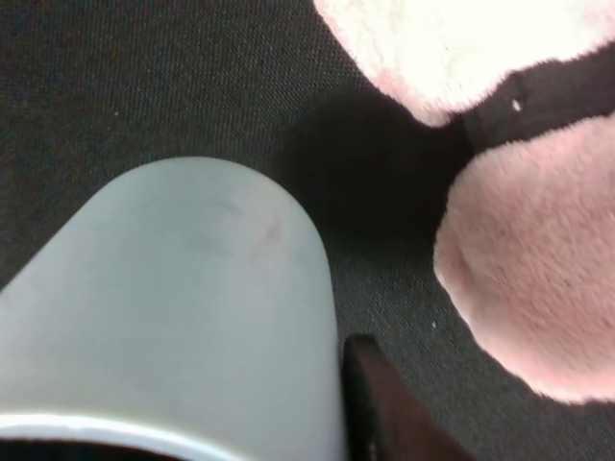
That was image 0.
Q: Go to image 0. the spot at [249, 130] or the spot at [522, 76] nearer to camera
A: The spot at [522, 76]
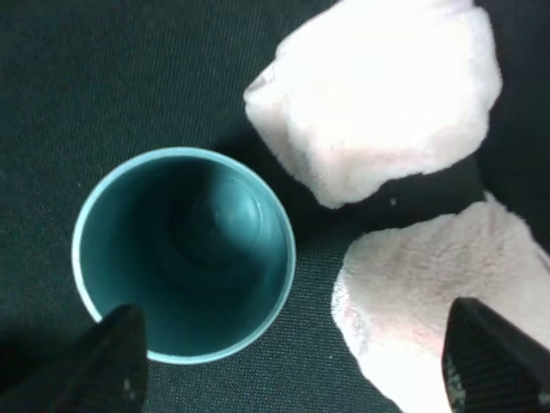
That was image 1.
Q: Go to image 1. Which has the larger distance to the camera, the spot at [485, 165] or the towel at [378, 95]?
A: The spot at [485, 165]
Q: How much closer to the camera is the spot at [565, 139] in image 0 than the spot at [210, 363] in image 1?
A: 11 cm
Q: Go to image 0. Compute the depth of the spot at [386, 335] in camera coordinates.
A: 25 cm
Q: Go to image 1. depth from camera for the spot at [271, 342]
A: 28 cm
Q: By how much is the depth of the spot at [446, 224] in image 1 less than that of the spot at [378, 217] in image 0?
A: 3 cm
